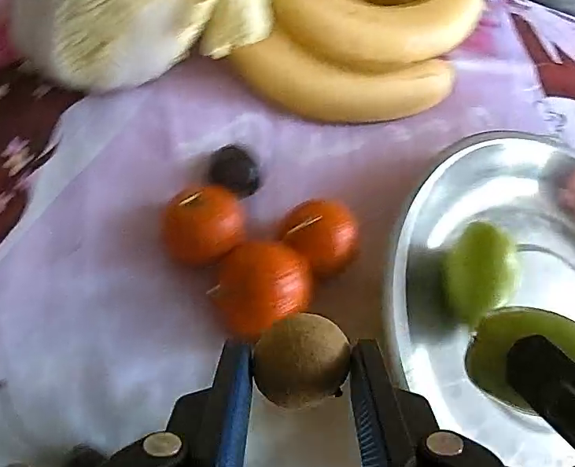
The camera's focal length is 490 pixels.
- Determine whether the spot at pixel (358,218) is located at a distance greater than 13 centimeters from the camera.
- yes
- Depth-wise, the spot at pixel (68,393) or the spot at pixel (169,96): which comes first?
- the spot at pixel (68,393)
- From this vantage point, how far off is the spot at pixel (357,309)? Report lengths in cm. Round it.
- about 23 centimeters
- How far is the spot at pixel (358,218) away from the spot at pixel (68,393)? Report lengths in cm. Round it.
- about 17 centimeters
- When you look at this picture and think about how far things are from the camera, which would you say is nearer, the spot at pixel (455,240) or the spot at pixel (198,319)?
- the spot at pixel (198,319)
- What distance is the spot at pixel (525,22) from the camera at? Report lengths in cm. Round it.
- about 40 centimeters
